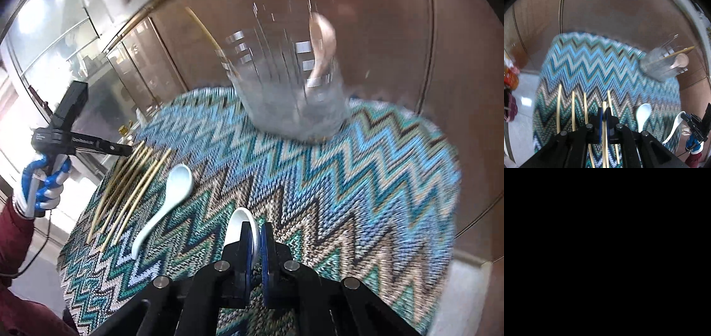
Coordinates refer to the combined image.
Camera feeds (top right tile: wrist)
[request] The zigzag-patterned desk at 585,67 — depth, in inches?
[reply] Approximately 8.0 inches
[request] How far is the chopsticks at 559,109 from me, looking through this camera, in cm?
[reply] Approximately 14.5 centimeters
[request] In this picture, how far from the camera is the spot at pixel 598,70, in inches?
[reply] Approximately 8.4 inches
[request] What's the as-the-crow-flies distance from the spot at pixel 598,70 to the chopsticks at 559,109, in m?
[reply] Approximately 0.133 meters
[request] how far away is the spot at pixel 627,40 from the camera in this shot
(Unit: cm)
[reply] Approximately 28.5 centimeters
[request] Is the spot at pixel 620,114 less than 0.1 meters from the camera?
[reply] No
